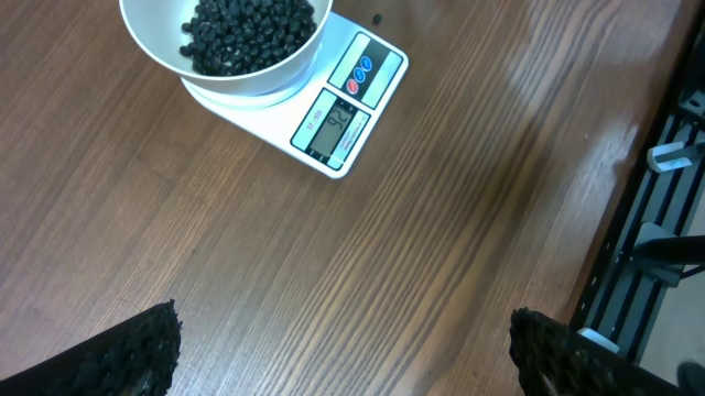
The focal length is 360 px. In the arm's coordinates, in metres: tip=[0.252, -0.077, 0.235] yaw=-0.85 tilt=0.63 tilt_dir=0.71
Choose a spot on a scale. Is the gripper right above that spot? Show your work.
Scale: pixel (347, 110)
Going straight down, the gripper lands at: (350, 279)
Offset right in the image ≈ -0.005 m
Offset up in the image ≈ 0.163 m
Image right, in the arm's axes = (cos(yaw), sin(yaw)) = (cos(-0.85), sin(-0.85)) = (0.660, -0.751)
Image up, in the arm's axes = (-sin(yaw), cos(yaw)) = (0.751, 0.660)
Move = offset right * image right + offset up * image up = -0.005 * (0.660, -0.751) + 0.163 * (0.751, 0.660) = (0.119, 0.111) m
Goal = tip + move = (0.252, -0.077) + (0.119, 0.111) = (0.371, 0.034) m
Length of the move = sqrt(0.119^2 + 0.111^2) = 0.163 m
Lined up (within 0.02 m)? 0.163 >= 0.02, so no
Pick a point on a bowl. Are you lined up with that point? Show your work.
Bowl: pixel (226, 67)
Going straight down, the gripper lands at: (350, 279)
Offset right in the image ≈ -0.116 m
Offset up in the image ≈ 0.191 m
Image right, in the arm's axes = (cos(yaw), sin(yaw)) = (cos(-0.85), sin(-0.85)) = (0.660, -0.751)
Image up, in the arm's axes = (-sin(yaw), cos(yaw)) = (0.751, 0.660)
Move = offset right * image right + offset up * image up = -0.116 * (0.660, -0.751) + 0.191 * (0.751, 0.660) = (0.067, 0.213) m
Goal = tip + move = (0.252, -0.077) + (0.067, 0.213) = (0.319, 0.136) m
Length of the move = sqrt(0.067^2 + 0.213^2) = 0.223 m
Lined up (within 0.02 m)? 0.223 >= 0.02, so no
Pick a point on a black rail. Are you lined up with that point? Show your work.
Black rail: pixel (661, 198)
Going straight down, the gripper lands at: (350, 279)
Offset right in the image ≈ 0.305 m
Offset up in the image ≈ 0.079 m
Image right, in the arm's axes = (cos(yaw), sin(yaw)) = (cos(-0.85), sin(-0.85)) = (0.660, -0.751)
Image up, in the arm's axes = (-sin(yaw), cos(yaw)) = (0.751, 0.660)
Move = offset right * image right + offset up * image up = 0.305 * (0.660, -0.751) + 0.079 * (0.751, 0.660) = (0.261, -0.177) m
Goal = tip + move = (0.252, -0.077) + (0.261, -0.177) = (0.513, -0.254) m
Length of the move = sqrt(0.261^2 + (-0.177)^2) = 0.315 m
Lined up (within 0.02 m)? 0.315 >= 0.02, so no
